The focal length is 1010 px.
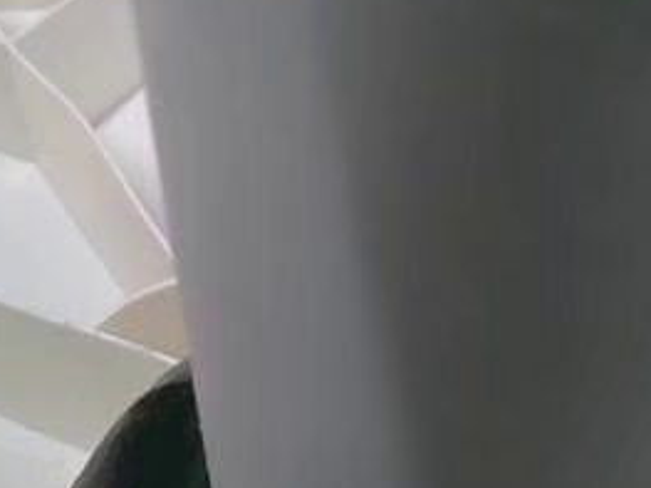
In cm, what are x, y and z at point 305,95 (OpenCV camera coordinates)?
(-0.1, -0.7, 5.1)

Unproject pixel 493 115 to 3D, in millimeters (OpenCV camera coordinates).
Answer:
(8, -6, 47)

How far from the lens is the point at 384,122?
0.05 m

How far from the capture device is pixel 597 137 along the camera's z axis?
0.155 feet

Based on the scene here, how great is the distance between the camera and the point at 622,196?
49 mm

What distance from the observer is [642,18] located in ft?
0.14

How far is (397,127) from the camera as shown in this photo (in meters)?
0.05

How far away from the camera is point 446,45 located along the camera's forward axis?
0.152 feet

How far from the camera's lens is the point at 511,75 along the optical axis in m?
0.05

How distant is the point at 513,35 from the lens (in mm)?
45

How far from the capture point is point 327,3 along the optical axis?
0.05 m
